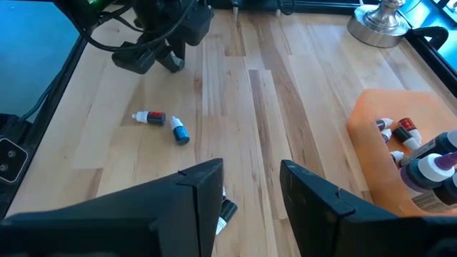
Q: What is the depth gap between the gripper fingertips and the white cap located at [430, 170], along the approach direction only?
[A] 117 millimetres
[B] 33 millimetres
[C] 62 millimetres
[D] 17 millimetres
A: A
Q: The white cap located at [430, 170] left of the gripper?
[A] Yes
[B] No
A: B
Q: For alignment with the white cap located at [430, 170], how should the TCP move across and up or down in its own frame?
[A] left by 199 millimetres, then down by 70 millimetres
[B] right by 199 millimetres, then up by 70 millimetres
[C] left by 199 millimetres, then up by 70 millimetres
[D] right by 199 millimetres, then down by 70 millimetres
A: D
